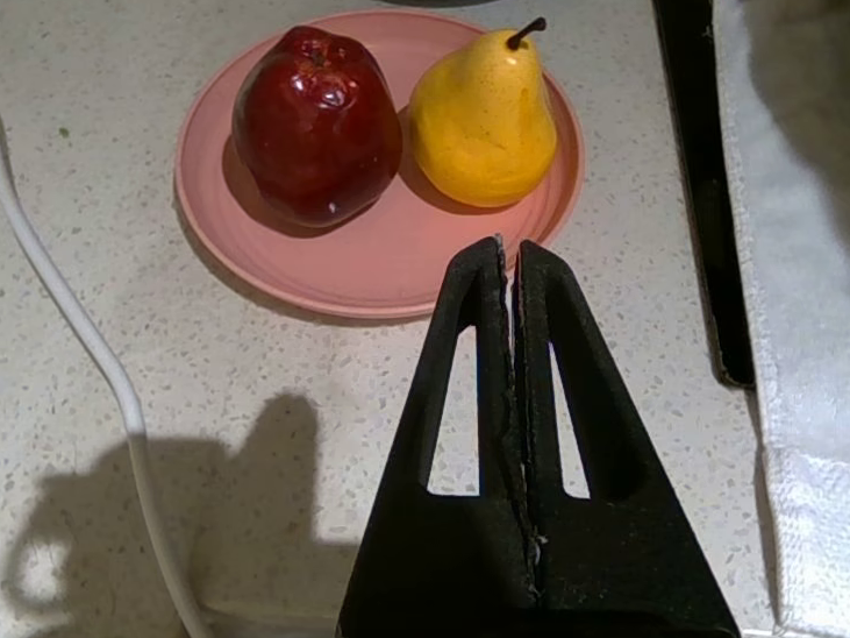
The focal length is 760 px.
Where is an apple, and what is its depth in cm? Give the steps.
Position in the image: (318, 136)
Opposite edges: (270, 50), (367, 206)
Size in pixels = sqrt((367 - 270)**2 + (206 - 50)**2) = 184 px
True size ~ 7.9 cm
Depth = focal length * true size / size in pixels = 760 * 7.9 / 184 = 32.6 cm
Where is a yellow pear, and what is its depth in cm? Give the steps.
Position in the image: (478, 104)
Opposite edges: (475, 40), (490, 206)
Size in pixels = sqrt((490 - 475)**2 + (206 - 40)**2) = 167 px
True size ~ 7.7 cm
Depth = focal length * true size / size in pixels = 760 * 7.7 / 167 = 35.0 cm
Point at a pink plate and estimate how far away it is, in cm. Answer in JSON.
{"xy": [359, 270], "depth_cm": 35.8}
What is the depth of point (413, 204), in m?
0.376
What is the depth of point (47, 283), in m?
0.358
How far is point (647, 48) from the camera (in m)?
0.443
